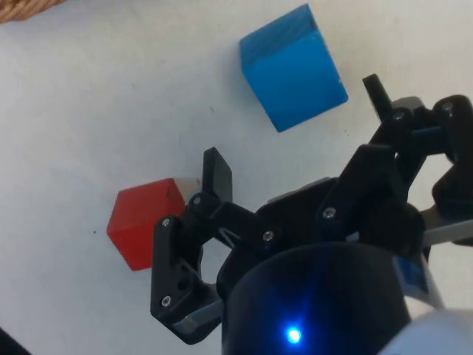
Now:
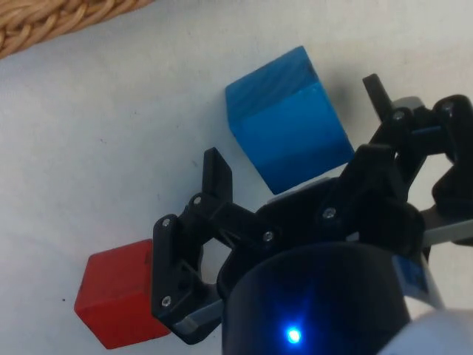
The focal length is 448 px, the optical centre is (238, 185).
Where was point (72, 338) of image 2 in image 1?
[100, 269]
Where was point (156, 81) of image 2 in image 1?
[180, 33]
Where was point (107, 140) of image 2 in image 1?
[137, 85]
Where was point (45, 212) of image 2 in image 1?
[82, 150]
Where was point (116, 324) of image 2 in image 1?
[141, 246]
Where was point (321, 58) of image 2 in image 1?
[324, 16]
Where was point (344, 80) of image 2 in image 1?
[344, 36]
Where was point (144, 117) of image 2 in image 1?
[169, 66]
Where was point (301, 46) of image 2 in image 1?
[306, 4]
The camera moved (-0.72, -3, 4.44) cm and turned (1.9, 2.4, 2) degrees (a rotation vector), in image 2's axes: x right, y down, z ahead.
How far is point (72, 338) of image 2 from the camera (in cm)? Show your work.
Same point in image 1: (100, 269)
Lens distortion: small
Without the rotation = (100, 269) rotated by (-1.9, -2.4, -2) degrees = (81, 291)
Parallax in y = 291 - 338 = -47 px
Pixels from centre = 291 - 185 = 106 px
Depth = (focal length × move down - pixels from centre × move ahead) / parallax = (448 × (-3) - 106 × 4.44) / (-47) = (-1344 - 470.64) / (-47) = -1814.64 / (-47) = 38.6 cm
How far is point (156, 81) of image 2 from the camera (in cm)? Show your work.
Same point in image 1: (180, 33)
Lens distortion: small
Without the rotation = (180, 33) rotated by (-1.9, -2.4, -2) degrees = (157, 51)
Parallax in y = 51 - 81 = -30 px
Pixels from centre = 51 - 185 = -134 px
Depth = (focal length × move down - pixels from centre × move ahead) / parallax = (448 × (-3) - (-134) × 4.44) / (-30) = (-1344 - (-594.96)) / (-30) = -749.04 / (-30) = 25.0 cm
